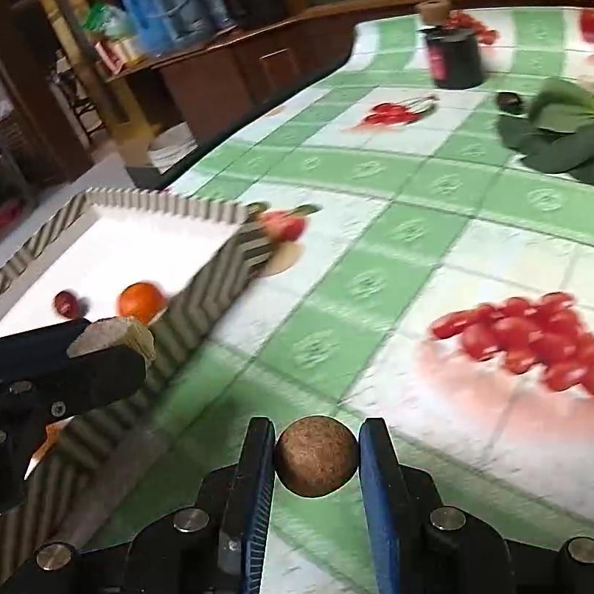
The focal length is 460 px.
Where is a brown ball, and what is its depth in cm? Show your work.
Location: (318, 447)
Edge pixels: (316, 416), (316, 497)
Apparent size = 497 - 416 = 81 px
True size: about 2.1 cm
Depth = focal length * true size / apparent size = 460 * 2.1 / 81 = 11.9 cm
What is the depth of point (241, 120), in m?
0.484
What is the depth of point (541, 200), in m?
0.250
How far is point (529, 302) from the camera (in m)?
0.203
